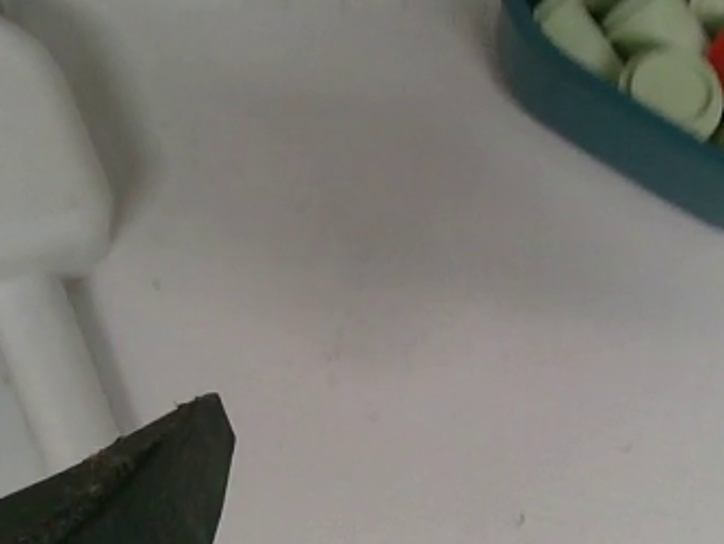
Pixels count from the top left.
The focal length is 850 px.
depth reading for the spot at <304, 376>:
29.4 cm
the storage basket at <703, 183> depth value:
27.3 cm
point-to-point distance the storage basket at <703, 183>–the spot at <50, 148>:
20.8 cm
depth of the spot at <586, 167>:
31.5 cm
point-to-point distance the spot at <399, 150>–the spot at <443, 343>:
7.4 cm
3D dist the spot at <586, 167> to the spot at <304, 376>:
13.0 cm
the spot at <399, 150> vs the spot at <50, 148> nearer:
the spot at <50, 148>
